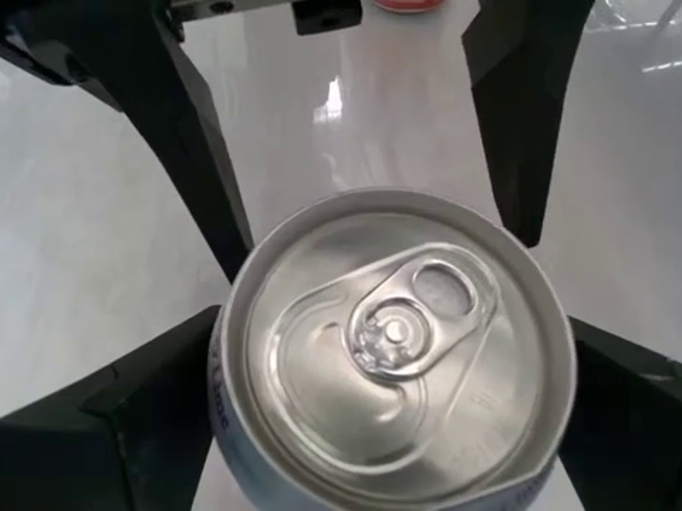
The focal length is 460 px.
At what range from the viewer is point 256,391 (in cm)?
7.4

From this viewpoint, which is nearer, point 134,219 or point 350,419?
point 350,419

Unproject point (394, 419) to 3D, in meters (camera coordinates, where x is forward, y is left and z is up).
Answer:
(0.073, -0.008, -0.026)

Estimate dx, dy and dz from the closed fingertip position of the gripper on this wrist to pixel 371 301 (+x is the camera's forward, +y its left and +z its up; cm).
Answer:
(-2.9, 0.3, 1.0)

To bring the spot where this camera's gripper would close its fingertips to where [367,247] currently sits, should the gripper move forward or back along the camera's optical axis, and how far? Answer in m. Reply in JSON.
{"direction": "back", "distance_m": 0.022}

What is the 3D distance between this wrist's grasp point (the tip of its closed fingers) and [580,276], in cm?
13.0

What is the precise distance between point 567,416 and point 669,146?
22.0cm

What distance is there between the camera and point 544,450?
0.236 feet

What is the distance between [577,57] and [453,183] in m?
0.122

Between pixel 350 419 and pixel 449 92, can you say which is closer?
pixel 350 419

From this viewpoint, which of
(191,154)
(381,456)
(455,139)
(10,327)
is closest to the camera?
(381,456)

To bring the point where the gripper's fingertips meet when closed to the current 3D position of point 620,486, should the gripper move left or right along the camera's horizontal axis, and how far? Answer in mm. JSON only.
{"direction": "right", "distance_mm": 37}

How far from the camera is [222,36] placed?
267 mm

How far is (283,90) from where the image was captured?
247 millimetres

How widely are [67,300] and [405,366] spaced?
16.7cm

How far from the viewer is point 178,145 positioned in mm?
100

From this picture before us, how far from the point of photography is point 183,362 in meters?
0.079

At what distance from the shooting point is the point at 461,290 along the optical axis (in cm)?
8.3

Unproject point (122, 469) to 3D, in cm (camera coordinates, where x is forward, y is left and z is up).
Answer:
(6.1, 2.9, -2.9)

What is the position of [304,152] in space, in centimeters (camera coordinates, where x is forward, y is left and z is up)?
(22.7, 1.8, 5.1)

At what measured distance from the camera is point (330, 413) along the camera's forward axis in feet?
0.239

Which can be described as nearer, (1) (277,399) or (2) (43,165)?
(1) (277,399)

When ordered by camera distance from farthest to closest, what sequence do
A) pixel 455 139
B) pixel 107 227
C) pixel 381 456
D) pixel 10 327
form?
pixel 455 139
pixel 107 227
pixel 10 327
pixel 381 456

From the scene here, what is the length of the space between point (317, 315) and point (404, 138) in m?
0.171

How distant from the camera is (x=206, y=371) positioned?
8.8 centimetres

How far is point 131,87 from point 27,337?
0.137 meters

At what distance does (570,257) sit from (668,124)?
0.347 ft
